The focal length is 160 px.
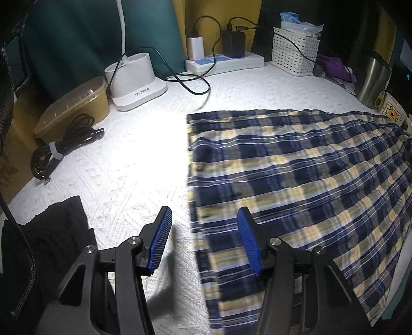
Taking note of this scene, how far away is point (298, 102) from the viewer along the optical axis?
0.226 m

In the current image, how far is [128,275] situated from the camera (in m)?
0.051

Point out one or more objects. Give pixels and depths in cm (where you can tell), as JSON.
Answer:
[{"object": "tan lidded box", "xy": [74, 102], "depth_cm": 17.6}, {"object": "plaid pants", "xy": [295, 175], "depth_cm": 14.1}, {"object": "white textured tabletop", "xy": [134, 160], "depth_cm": 17.3}, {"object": "coiled black cable", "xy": [61, 149]}, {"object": "white basket", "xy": [295, 51], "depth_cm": 24.2}, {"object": "power strip", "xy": [224, 61], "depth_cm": 27.9}]

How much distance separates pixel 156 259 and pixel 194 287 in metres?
0.055

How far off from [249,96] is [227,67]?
0.378ft

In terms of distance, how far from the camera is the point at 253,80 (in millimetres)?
270

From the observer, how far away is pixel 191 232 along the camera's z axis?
126mm

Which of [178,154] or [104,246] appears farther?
[178,154]

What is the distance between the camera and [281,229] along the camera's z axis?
0.382 ft

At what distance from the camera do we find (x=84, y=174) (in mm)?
163

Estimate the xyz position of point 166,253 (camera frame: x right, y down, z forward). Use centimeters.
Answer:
(-3.1, 6.9, 11.7)

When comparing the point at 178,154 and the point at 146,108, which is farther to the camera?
the point at 146,108

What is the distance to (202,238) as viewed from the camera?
0.120 m

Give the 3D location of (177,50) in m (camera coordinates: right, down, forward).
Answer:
(-0.053, -0.244, 0.250)

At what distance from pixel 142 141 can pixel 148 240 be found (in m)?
0.143

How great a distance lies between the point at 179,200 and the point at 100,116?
0.690 ft

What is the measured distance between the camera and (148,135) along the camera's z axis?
195 mm

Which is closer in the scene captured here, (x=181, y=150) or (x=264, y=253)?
(x=264, y=253)
